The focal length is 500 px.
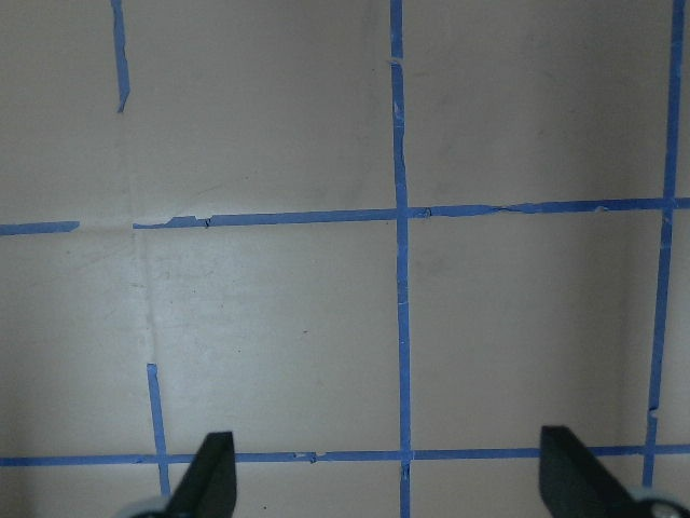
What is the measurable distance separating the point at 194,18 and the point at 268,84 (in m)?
0.08

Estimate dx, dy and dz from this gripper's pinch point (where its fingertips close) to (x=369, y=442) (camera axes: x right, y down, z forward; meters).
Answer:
(0.007, 0.125, 0.333)

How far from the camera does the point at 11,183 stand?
0.46 metres

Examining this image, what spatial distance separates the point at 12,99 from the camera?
17.59 inches

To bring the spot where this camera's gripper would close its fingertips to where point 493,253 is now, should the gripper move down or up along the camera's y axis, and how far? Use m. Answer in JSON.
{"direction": "up", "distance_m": 0.062}

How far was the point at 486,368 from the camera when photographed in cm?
47.5

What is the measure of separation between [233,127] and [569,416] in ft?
1.37

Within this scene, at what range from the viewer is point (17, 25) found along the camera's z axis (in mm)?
436

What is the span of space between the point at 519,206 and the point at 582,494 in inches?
14.12

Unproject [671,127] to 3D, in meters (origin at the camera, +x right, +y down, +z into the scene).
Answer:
(0.279, -0.111, 0.432)

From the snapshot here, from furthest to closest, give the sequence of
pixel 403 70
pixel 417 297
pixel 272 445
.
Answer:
pixel 272 445
pixel 417 297
pixel 403 70

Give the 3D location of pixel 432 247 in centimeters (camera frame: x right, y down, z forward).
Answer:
(7.5, -0.7, 45.7)

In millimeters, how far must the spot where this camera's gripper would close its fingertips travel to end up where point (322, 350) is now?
322

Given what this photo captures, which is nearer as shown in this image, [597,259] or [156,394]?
[597,259]

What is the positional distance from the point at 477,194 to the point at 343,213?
121 millimetres

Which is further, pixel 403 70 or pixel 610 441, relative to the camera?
pixel 610 441

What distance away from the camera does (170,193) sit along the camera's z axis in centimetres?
45.7

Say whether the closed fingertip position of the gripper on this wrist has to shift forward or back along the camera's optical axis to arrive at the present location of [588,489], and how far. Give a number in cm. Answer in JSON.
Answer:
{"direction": "back", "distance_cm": 4.5}

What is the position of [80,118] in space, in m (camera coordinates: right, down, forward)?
(-0.244, -0.124, 0.448)

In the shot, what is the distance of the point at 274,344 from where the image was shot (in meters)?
0.48

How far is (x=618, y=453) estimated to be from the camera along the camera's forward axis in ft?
1.59

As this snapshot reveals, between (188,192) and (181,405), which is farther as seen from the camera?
(181,405)

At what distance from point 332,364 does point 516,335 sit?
6.96 inches

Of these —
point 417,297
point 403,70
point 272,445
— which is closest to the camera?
point 403,70

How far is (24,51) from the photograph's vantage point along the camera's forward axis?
1.441 ft

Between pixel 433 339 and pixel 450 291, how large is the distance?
48 mm

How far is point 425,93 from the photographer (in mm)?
434
